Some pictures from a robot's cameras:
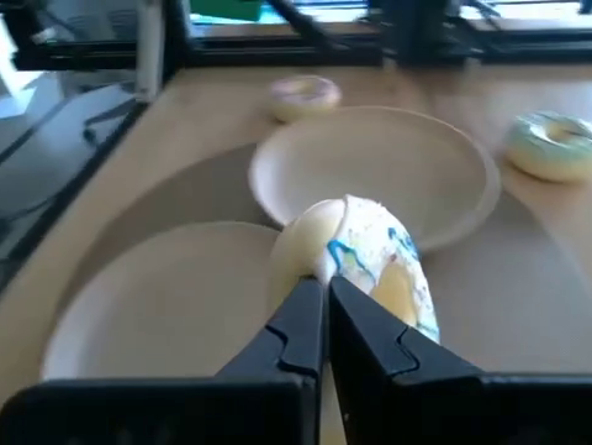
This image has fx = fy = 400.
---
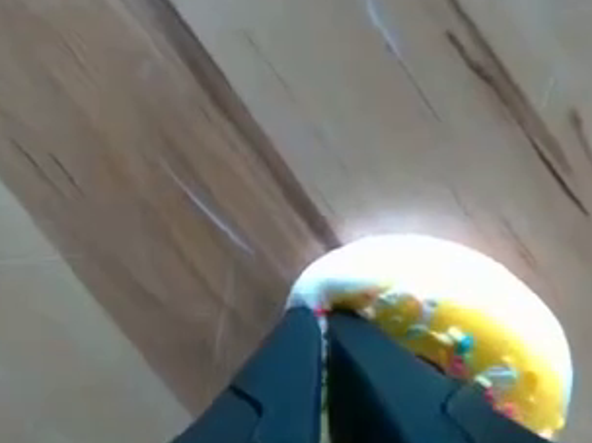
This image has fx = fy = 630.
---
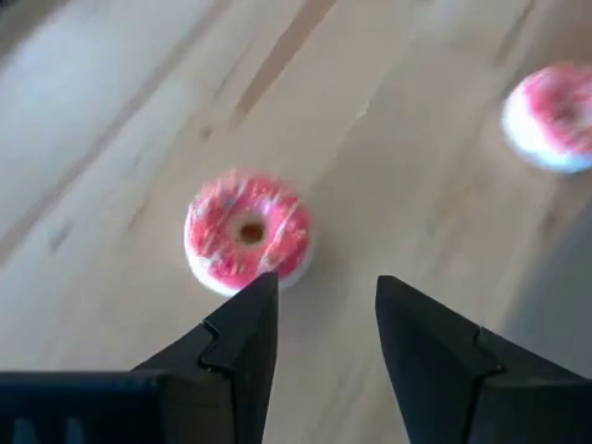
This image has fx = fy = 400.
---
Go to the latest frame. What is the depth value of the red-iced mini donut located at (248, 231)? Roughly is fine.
That's 15 centimeters.
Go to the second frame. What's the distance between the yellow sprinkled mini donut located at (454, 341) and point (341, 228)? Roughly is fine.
About 3 centimeters.
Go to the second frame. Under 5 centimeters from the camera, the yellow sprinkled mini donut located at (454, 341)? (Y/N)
N
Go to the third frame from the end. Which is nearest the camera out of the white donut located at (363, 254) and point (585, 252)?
That would be the white donut located at (363, 254).
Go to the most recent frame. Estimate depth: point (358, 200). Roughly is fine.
It's about 17 centimeters away.
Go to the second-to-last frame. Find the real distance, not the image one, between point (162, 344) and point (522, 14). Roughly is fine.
roughly 8 centimeters
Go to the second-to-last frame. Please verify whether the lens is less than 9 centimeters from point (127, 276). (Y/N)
N
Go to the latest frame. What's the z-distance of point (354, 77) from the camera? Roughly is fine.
Depth: 20 centimeters.
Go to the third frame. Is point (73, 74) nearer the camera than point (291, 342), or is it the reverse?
point (291, 342)
